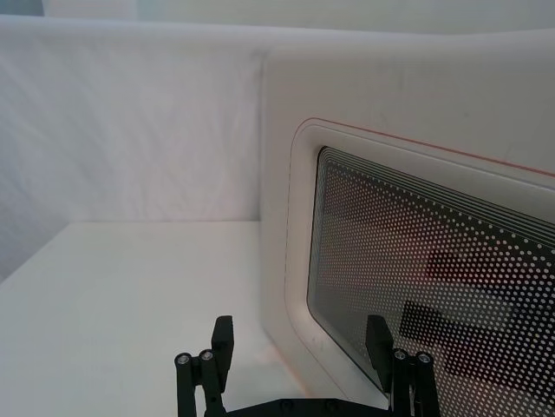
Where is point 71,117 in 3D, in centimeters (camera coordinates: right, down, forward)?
(-29.7, -12.9, 48.5)

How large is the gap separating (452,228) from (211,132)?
429mm

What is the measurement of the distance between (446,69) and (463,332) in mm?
107

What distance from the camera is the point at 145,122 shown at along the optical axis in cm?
49.8

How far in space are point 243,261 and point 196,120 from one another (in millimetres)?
217

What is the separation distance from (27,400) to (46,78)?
0.397 m

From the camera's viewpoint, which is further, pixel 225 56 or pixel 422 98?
pixel 225 56

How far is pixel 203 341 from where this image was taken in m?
0.329

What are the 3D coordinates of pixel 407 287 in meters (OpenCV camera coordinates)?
(0.062, 0.039, 0.169)

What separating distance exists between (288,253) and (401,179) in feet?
0.403

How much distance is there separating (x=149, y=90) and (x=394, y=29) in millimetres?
419

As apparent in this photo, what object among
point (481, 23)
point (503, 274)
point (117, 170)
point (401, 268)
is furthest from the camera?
point (481, 23)

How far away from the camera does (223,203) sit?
0.564 meters

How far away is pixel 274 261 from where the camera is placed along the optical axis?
280 mm

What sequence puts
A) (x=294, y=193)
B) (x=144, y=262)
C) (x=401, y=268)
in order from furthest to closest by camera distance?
(x=144, y=262)
(x=294, y=193)
(x=401, y=268)

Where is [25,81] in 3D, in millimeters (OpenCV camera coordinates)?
(-344, -172, 459)

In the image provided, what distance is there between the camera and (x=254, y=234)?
1.744 ft

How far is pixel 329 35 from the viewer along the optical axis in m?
0.488

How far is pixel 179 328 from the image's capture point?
34.3 centimetres

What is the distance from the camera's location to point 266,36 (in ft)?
1.546

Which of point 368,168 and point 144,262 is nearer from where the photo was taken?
point 368,168

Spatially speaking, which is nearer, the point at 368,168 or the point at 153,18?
the point at 368,168

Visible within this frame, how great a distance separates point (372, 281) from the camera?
0.190 metres
